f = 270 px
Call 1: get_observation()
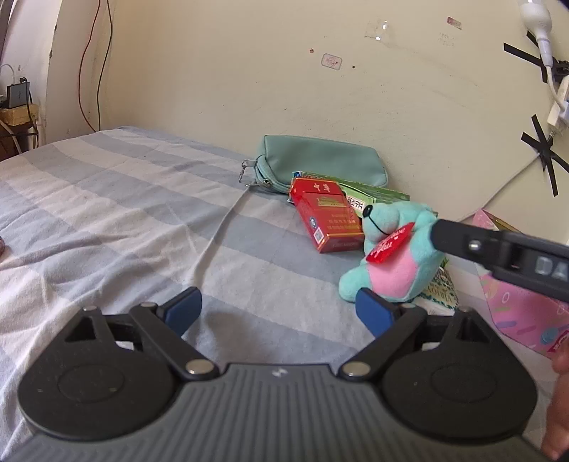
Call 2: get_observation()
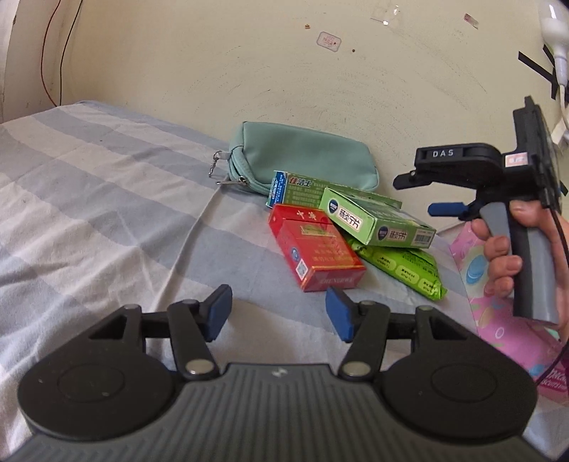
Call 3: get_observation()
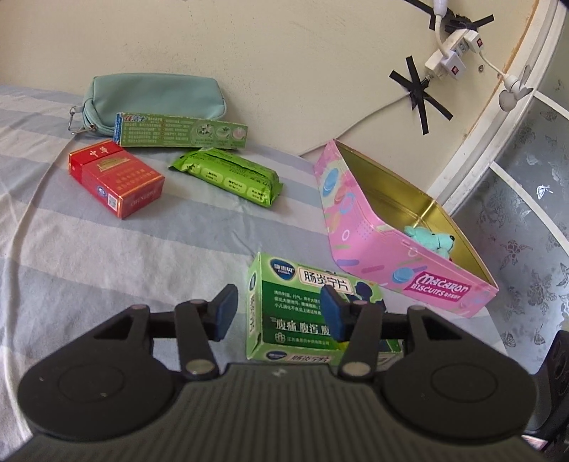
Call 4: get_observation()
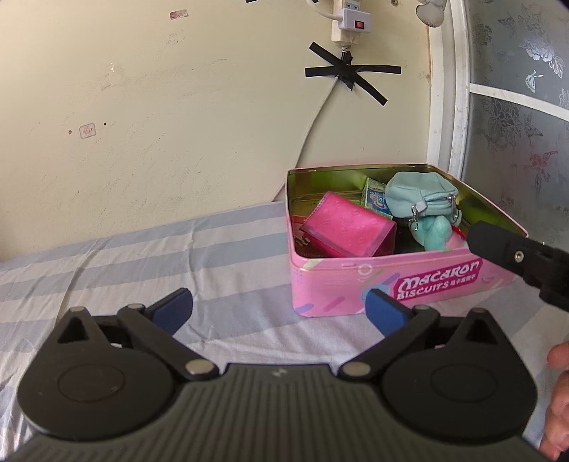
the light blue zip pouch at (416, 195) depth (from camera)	26.2 cm
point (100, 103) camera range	35.0 cm
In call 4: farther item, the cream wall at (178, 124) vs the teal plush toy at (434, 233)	the cream wall
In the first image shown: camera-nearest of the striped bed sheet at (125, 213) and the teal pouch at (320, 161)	the striped bed sheet
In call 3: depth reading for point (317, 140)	51.5 cm
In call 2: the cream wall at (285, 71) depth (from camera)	35.2 cm
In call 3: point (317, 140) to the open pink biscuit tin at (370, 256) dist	32.4 cm
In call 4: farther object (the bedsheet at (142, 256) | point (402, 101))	point (402, 101)
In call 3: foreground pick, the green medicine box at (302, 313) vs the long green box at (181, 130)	the green medicine box
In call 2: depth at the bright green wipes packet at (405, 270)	23.8 cm
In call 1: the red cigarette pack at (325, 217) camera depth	25.8 cm
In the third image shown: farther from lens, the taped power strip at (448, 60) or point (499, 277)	point (499, 277)
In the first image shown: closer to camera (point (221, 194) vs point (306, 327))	point (306, 327)
